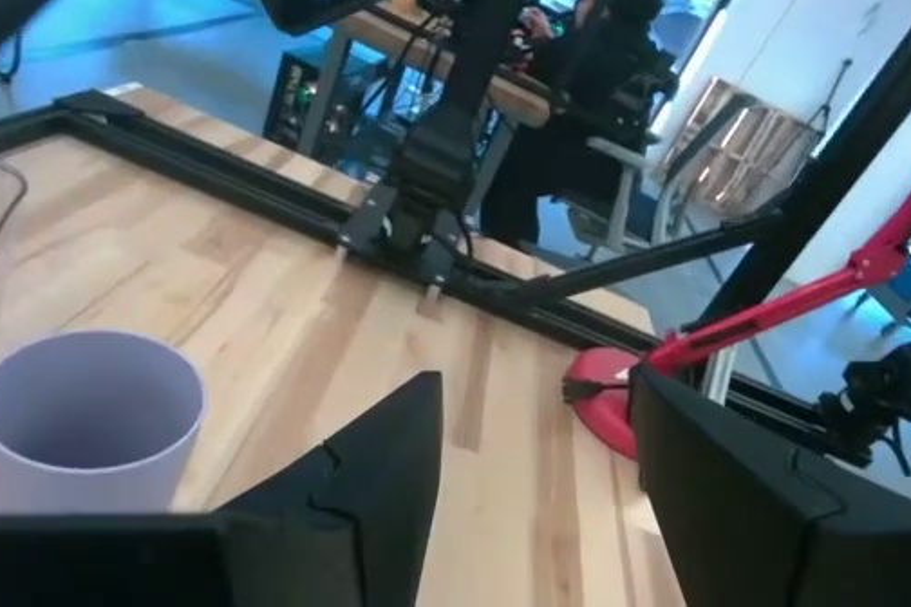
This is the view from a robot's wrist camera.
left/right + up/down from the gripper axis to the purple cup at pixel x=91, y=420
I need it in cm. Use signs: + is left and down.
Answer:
[+19.8, +9.3]
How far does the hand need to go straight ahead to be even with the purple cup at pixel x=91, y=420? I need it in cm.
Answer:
13.3
